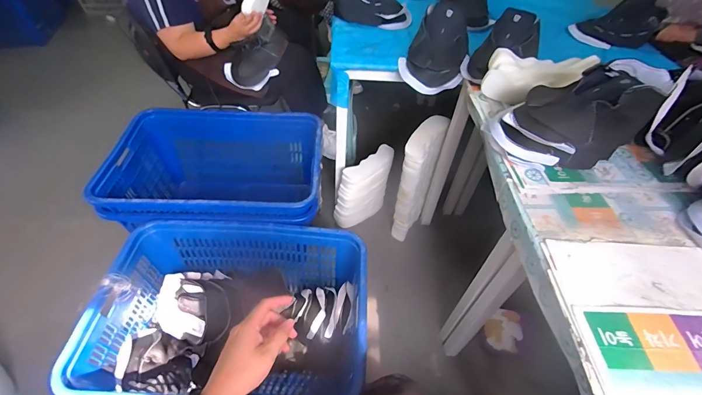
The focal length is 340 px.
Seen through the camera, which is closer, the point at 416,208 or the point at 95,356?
the point at 95,356

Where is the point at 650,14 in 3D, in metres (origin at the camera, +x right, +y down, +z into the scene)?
(1.151, -0.704, 1.299)

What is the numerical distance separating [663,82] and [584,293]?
20.87 inches

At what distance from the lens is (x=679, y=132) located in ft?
2.602

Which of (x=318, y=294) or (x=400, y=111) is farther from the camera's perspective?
(x=400, y=111)

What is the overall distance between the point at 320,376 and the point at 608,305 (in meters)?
0.949

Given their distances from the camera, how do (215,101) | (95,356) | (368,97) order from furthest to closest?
(368,97)
(215,101)
(95,356)

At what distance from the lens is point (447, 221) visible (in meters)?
1.801

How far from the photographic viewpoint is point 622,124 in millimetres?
736

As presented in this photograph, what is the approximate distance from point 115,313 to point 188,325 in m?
0.225

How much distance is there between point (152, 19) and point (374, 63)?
82.4 cm

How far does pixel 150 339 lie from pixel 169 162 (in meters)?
0.810

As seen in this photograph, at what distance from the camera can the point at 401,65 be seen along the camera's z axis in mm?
1115

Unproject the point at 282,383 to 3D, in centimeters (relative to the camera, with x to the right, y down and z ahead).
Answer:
(-24.0, 65.0, 118.0)

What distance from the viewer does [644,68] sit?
2.511 feet

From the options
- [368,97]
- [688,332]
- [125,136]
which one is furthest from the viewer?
[368,97]

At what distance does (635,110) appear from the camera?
0.711 meters

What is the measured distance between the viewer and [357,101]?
2.393 metres

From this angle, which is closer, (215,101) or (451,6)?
(451,6)

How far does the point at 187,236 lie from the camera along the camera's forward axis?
3.812ft

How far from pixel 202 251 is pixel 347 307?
563 millimetres

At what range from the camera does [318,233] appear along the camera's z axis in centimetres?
112.6

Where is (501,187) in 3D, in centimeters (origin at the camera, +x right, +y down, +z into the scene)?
(35.8, -2.3, 80.0)
